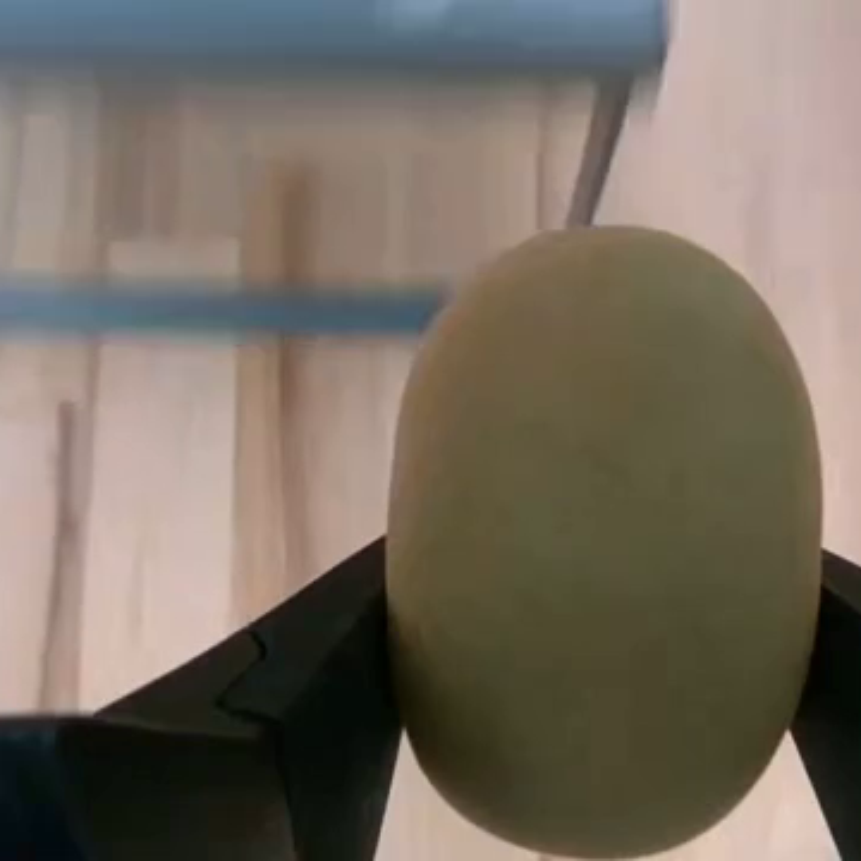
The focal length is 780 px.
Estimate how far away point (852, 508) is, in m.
0.236
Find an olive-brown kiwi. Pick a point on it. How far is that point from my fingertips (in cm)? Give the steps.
Where the fingertips would meet: pixel (592, 572), depth ≈ 11.0 cm
Olive-brown kiwi: pixel (603, 539), depth ≈ 7.3 cm
Forward = object depth - fingertip depth = 7.3 - 11.0 = -3.7 cm
Right of the fingertips ≈ -0.2 cm
Down from the fingertips ≈ -0.9 cm
Distance = √(forward² + right² + down²) = √((-3.7)² + (-0.2)² + (-0.9)²) = 3.8 cm
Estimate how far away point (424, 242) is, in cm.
24.0
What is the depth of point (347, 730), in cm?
7.5
